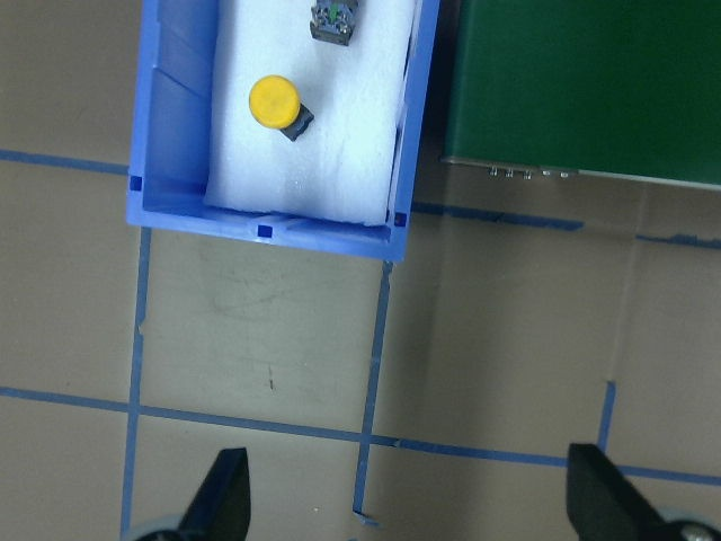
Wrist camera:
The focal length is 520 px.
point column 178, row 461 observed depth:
21.5 inches
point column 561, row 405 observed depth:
21.0 inches
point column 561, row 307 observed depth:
20.5 inches
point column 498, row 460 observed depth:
21.3 inches
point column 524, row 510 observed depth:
21.6 inches
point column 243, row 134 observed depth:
18.5 inches
